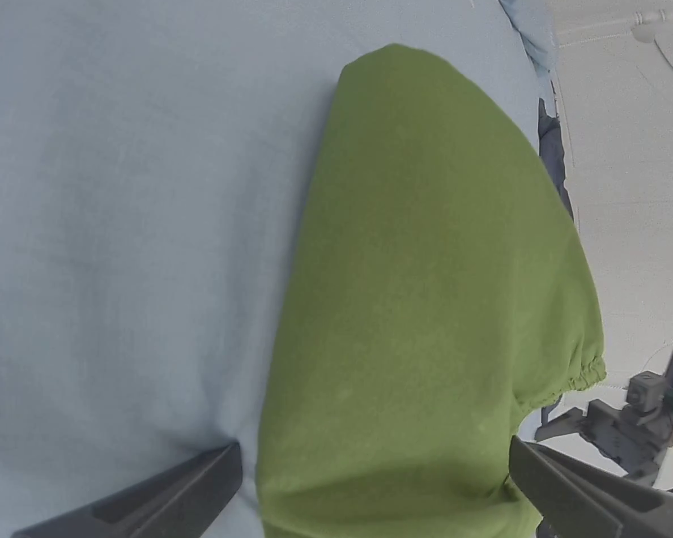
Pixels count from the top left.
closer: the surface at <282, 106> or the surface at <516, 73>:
surface at <282, 106>
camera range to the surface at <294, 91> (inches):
3.6
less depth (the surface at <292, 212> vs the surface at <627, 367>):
surface at <292, 212>
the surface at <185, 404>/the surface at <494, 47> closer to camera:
surface at <185, 404>
